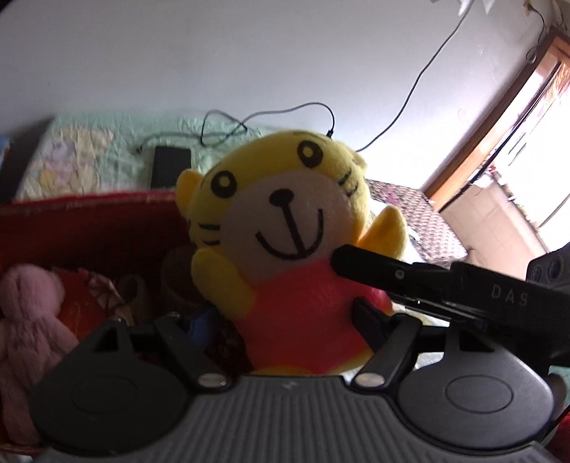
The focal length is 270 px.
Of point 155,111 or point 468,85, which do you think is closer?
point 155,111

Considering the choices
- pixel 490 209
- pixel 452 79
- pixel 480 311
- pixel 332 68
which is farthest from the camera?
pixel 490 209

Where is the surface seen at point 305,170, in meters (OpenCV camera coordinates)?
(0.010, -0.031, 0.134)

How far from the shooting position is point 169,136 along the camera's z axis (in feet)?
1.640

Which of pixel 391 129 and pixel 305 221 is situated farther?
pixel 391 129

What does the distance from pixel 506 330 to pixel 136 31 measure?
653 millimetres

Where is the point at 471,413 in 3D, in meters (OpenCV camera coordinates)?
(0.043, 0.042, 0.040)

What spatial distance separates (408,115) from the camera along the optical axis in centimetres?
87.7

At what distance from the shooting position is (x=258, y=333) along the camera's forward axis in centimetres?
13.5

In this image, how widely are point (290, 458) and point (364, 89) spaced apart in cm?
86.3

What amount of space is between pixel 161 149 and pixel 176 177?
3.27 inches

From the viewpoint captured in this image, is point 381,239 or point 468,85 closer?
point 381,239

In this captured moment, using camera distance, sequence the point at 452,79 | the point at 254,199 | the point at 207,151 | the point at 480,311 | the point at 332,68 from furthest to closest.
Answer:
1. the point at 452,79
2. the point at 332,68
3. the point at 207,151
4. the point at 254,199
5. the point at 480,311

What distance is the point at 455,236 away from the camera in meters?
1.215

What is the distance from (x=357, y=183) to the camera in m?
0.142

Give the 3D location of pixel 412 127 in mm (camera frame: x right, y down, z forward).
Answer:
(514, -425, 943)

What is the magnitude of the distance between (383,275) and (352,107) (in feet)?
2.531

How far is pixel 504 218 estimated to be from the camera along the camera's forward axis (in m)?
1.925

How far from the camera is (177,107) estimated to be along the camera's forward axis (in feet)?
1.802

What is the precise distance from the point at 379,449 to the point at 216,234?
11.9cm

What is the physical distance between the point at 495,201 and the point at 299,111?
2357mm

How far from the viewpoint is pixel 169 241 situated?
0.870ft

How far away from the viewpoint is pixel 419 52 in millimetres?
639
